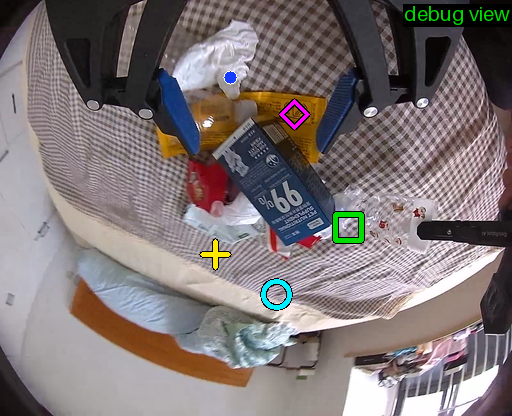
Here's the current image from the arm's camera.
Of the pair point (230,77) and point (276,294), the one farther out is point (276,294).
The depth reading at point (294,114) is 21.2 cm.
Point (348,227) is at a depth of 31.4 cm.
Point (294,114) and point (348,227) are 21.2 cm apart.
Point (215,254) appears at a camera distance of 52.1 cm.
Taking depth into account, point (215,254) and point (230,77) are 44.3 cm apart.
